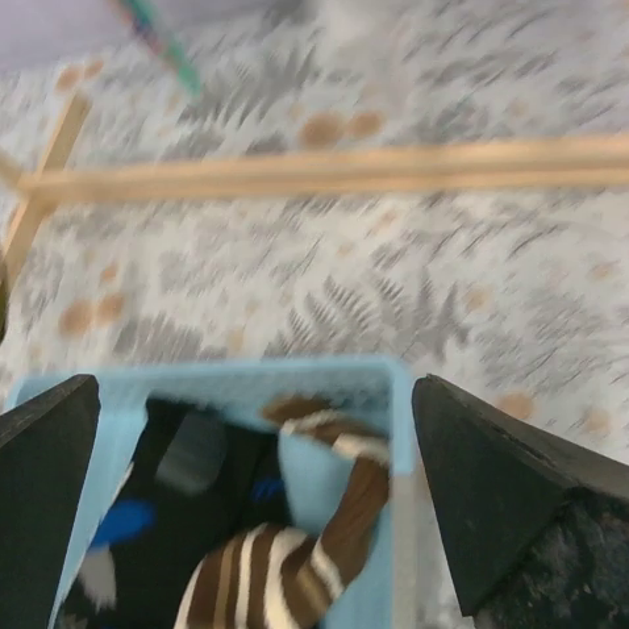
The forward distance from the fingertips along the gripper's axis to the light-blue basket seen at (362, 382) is 10.8 cm.
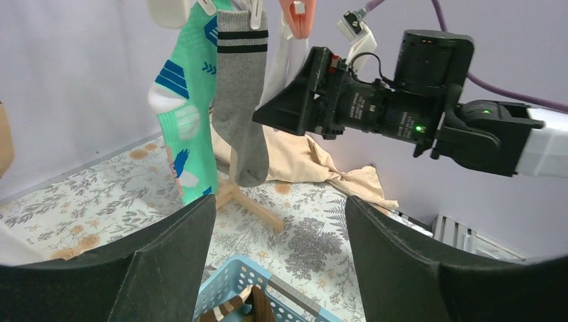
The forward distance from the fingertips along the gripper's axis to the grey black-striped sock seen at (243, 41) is 24.2 cm.
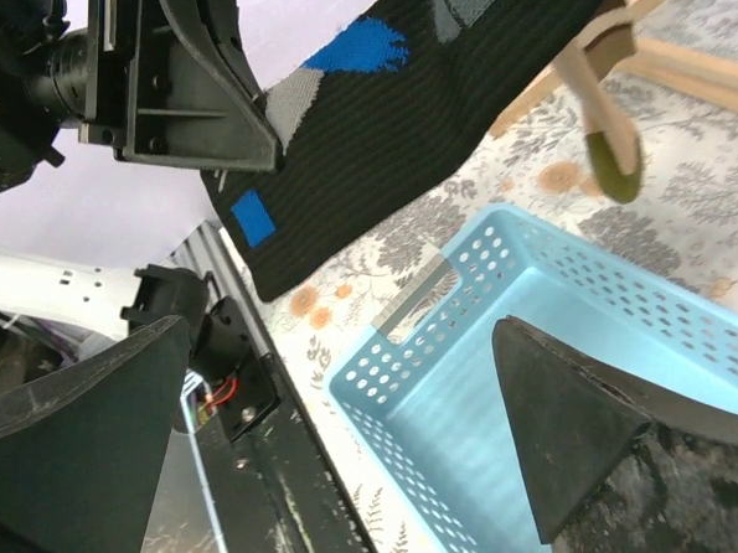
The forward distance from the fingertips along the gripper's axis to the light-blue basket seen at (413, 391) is 13.2 cm.
